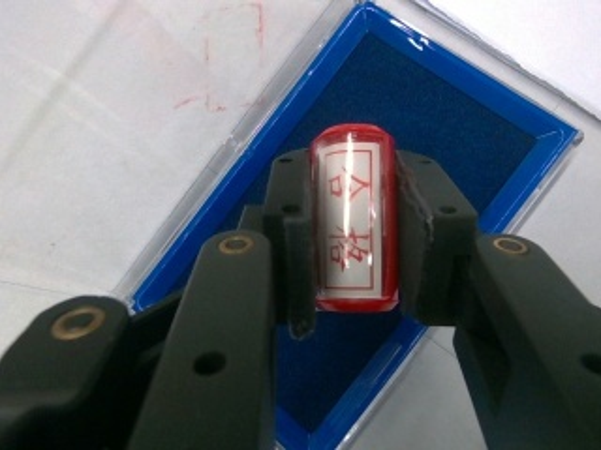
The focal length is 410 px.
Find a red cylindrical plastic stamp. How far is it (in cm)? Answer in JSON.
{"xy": [352, 152], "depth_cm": 10.5}
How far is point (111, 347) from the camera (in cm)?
5.8
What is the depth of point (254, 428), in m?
0.045
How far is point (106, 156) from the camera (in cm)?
16.4
